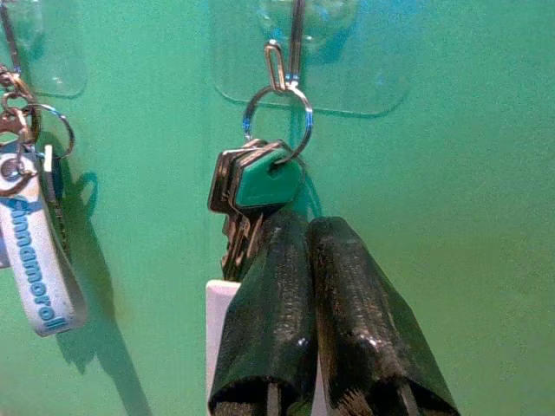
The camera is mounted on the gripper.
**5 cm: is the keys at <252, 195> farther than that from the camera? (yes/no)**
yes

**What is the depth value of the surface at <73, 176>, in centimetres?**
14.8 cm

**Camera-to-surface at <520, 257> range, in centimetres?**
9.5 cm

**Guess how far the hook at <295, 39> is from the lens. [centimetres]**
9.7 cm

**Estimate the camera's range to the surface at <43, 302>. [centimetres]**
12.3 cm

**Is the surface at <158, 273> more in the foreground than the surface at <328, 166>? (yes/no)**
no

